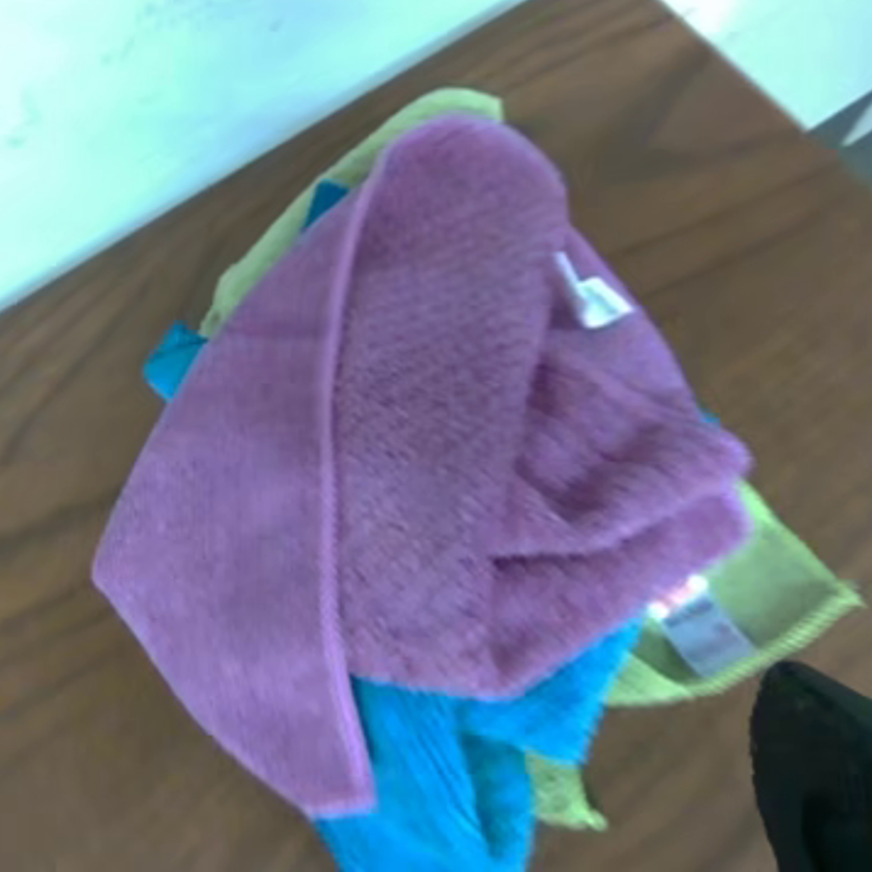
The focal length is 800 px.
how about the yellow-green cloth at 448,101, up or down from the tool axis in the gripper cam? Reply in plain English.
To aim directly at the yellow-green cloth at 448,101, the end effector must shift, in its own camera frame, up.

would 0.6 m of forward travel leave the gripper short of the yellow-green cloth at 448,101
no

